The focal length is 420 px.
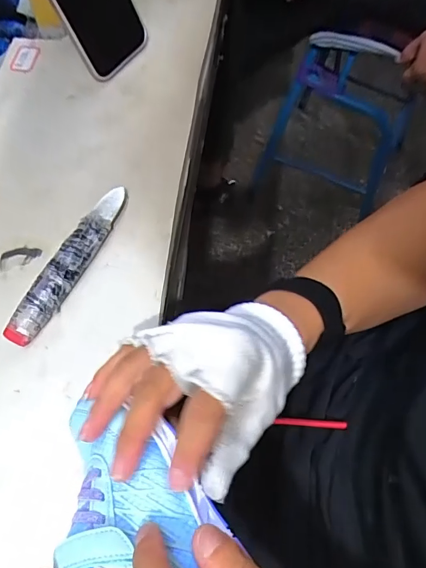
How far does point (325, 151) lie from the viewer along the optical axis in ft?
5.069

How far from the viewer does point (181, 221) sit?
0.440 metres

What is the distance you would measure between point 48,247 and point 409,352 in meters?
0.334

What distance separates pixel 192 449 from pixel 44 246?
0.250 m

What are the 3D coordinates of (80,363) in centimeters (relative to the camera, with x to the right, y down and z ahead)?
(-11.3, 6.9, 33.6)

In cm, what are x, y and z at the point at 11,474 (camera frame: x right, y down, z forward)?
(-15.7, 14.9, 29.3)

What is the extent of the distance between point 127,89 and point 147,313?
0.250 m

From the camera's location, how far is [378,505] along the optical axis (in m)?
0.333

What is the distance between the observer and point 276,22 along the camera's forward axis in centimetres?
84.0

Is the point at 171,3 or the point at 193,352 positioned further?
the point at 171,3

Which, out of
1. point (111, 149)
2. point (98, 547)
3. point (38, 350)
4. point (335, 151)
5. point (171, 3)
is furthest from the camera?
point (335, 151)

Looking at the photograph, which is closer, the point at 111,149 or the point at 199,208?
the point at 111,149

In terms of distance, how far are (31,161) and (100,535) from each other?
0.361 m

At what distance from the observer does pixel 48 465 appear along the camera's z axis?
0.299m

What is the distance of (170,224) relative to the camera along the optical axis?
0.392m

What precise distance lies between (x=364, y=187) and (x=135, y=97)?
40.92 inches

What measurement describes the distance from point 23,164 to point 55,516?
331 mm

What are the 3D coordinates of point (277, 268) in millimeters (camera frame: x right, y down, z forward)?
(174, -27, 1243)

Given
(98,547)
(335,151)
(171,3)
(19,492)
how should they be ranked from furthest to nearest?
(335,151) → (171,3) → (19,492) → (98,547)

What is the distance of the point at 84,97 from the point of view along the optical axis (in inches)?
18.36

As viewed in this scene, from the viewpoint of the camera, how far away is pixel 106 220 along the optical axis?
1.253 ft

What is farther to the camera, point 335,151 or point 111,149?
point 335,151

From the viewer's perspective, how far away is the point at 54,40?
1.652 feet
